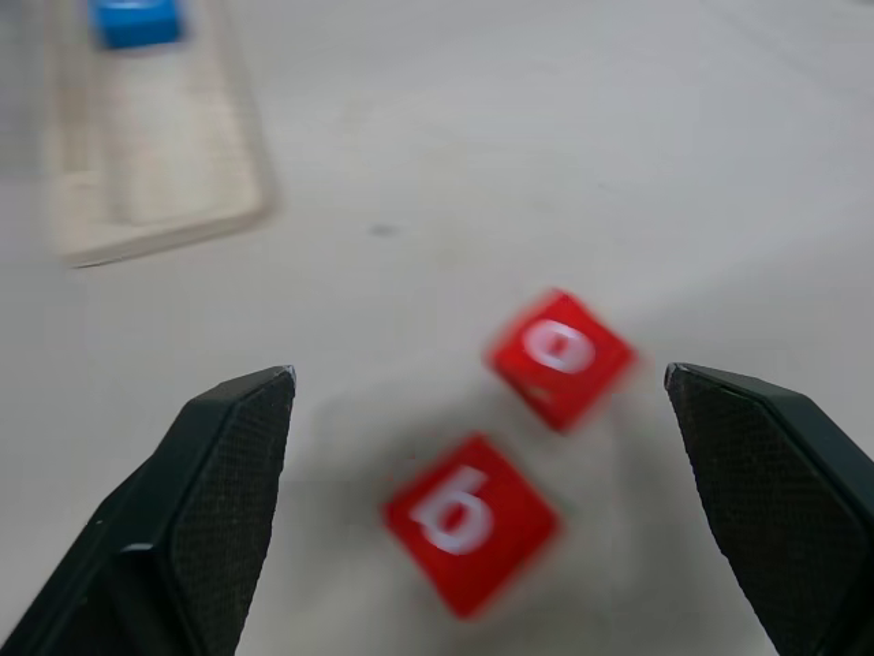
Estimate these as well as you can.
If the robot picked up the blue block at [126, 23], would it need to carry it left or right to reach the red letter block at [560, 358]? right
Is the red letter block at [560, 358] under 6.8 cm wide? yes
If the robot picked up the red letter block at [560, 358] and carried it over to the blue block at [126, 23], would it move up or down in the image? up
